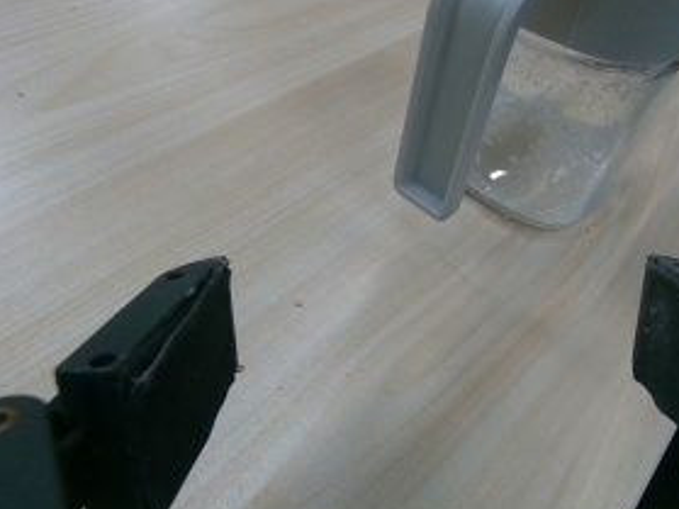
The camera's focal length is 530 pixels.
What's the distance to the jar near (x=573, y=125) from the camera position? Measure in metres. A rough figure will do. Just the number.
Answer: 0.15
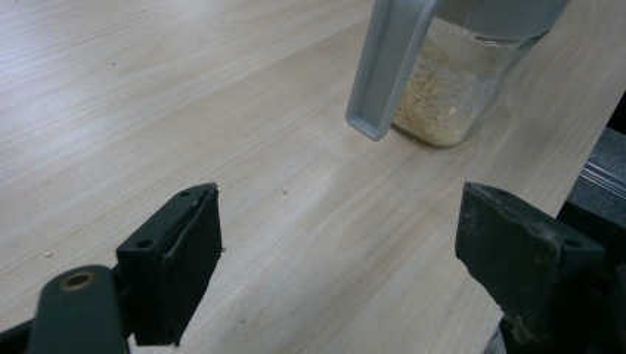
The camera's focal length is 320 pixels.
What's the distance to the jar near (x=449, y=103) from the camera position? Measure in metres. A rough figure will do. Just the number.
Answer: 0.16
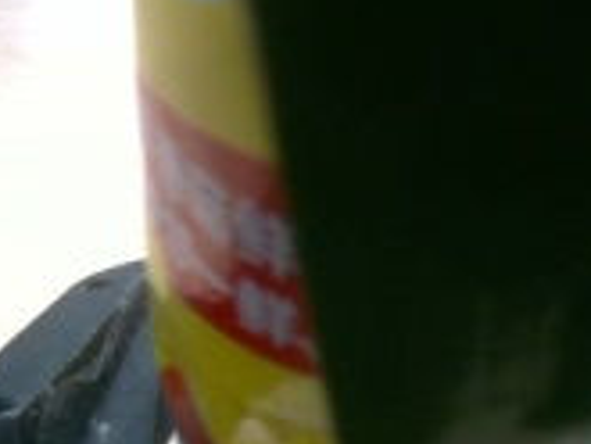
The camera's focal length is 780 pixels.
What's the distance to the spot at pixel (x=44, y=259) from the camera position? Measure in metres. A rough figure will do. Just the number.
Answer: 0.26
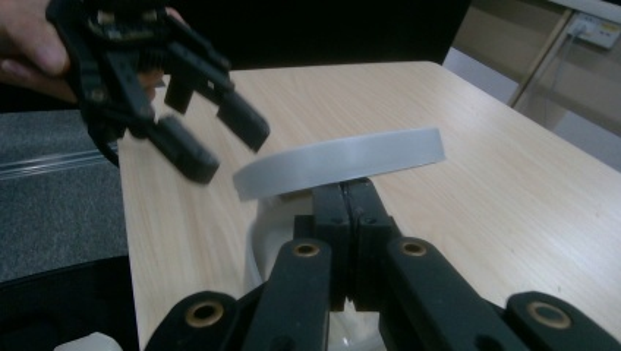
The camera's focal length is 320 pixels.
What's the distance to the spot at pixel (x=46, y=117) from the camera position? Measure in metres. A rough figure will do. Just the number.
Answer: 1.24
